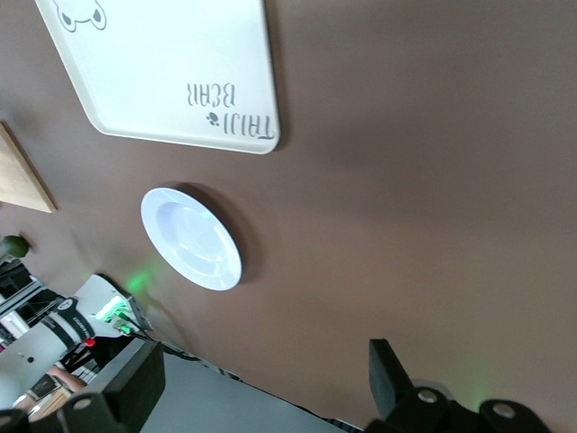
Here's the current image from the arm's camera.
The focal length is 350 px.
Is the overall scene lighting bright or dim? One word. Bright
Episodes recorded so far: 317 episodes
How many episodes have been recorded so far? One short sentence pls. 317 episodes have been recorded so far.
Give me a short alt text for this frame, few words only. White dish and tray on brown tabletop
How far should the hand move laterally to line up with the tray near (x=172, y=73) (centimetres)? Roughly is fine. 14 centimetres to the left
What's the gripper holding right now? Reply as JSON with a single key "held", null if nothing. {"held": null}
